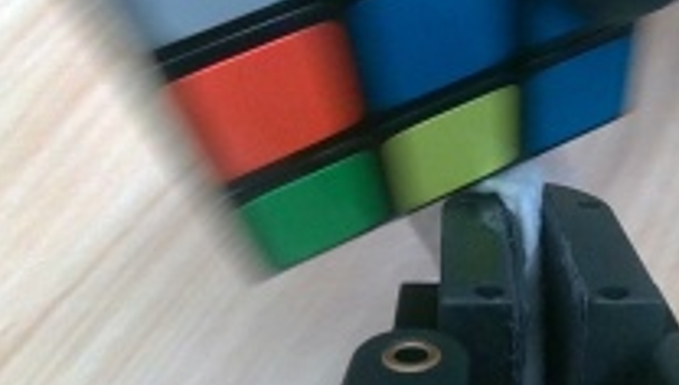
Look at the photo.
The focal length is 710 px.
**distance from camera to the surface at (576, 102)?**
8.8cm

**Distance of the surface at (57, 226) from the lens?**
21.3cm

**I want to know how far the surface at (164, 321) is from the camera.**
18.9cm

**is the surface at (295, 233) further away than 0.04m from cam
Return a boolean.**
True

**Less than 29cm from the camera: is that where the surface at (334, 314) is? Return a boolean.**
True

